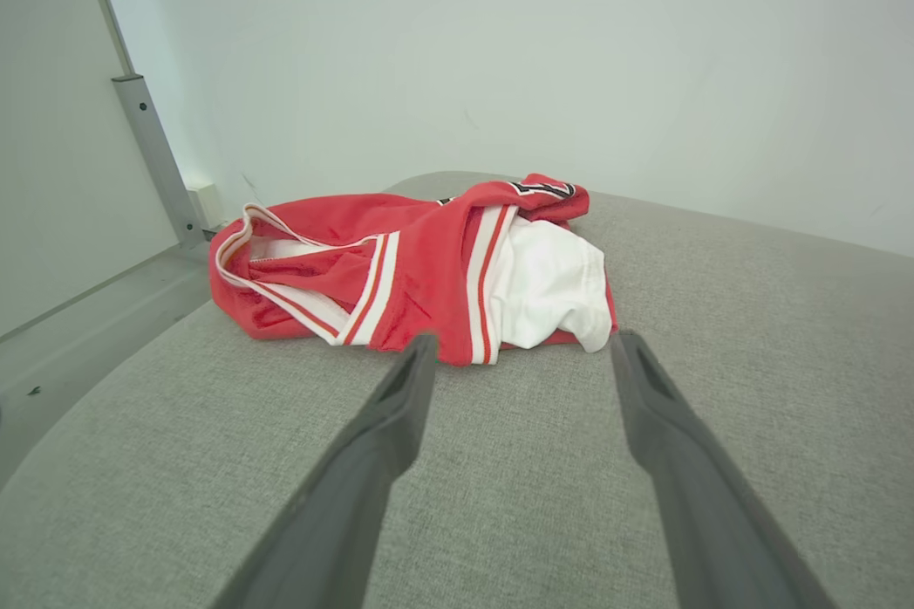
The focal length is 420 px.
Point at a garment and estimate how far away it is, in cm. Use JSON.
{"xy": [362, 269], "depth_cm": 24.6}
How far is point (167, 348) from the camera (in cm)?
25.8
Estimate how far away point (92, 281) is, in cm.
69.3
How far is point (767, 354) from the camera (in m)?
0.25
